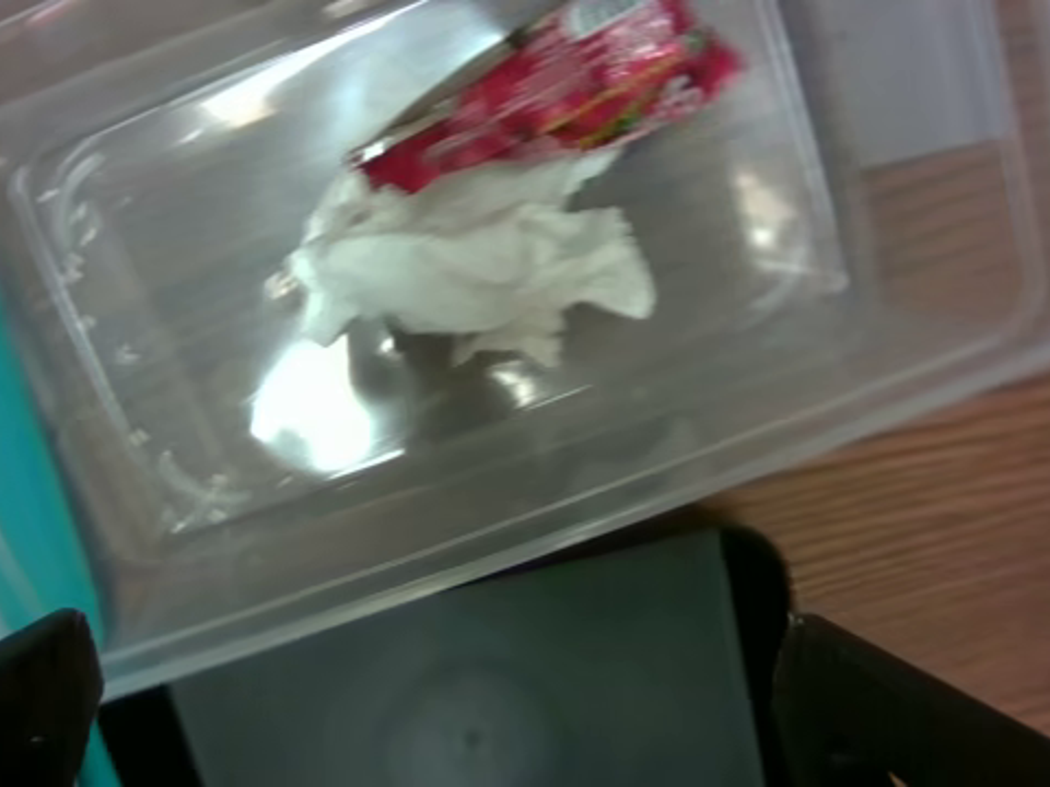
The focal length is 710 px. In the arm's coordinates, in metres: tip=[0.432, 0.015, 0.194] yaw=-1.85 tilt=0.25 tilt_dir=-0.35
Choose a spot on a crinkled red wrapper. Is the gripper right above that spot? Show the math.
Crinkled red wrapper: at (617, 66)
Where the gripper would land: (427, 389)
Error right in the image ~ 0.064 m
Error up in the image ~ 0.117 m
Image right, in the arm's axes = (cos(yaw), sin(yaw)) = (cos(-1.85), sin(-1.85)) = (-0.276, -0.961)
Image up, in the arm's axes = (-sin(yaw), cos(yaw)) = (0.961, -0.276)
Move = error right * image right + error up * image up = 0.064 * (-0.276, -0.961) + 0.117 * (0.961, -0.276) = (0.095, -0.094) m
New position = tip + move = (0.432, 0.015) + (0.095, -0.094) = (0.527, -0.079) m
Length of the move = sqrt(0.095**2 + (-0.094)**2) = 0.134 m
Lined up (within 0.02 m)? 0.134 >= 0.02, so no
